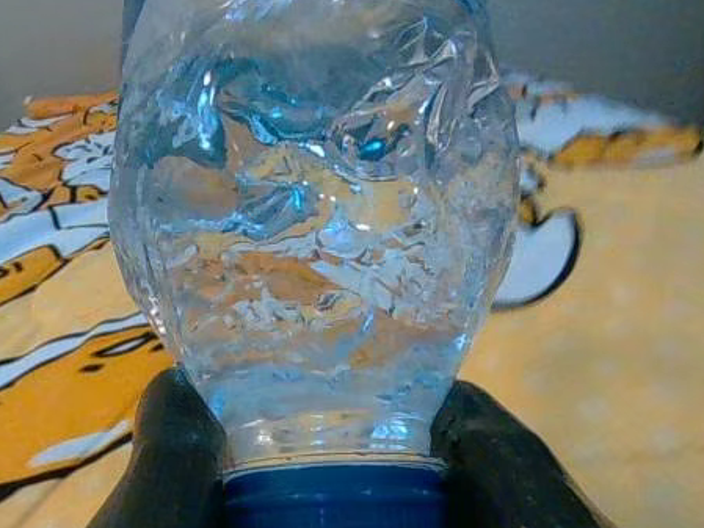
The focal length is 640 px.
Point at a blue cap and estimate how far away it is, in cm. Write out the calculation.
Position in the image: (334, 516)
Endpoints: (227, 525), (446, 512)
Apparent size = √((446 - 227)² + (525 - 512)²) = 219 px
Physical size ≈ 2.6 cm
Distance from the camera = focal length × physical size / apparent size = 640 × 2.6 / 219 = 7.6 cm
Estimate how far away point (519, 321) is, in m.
0.315
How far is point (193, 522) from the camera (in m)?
0.064
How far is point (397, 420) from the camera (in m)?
0.084
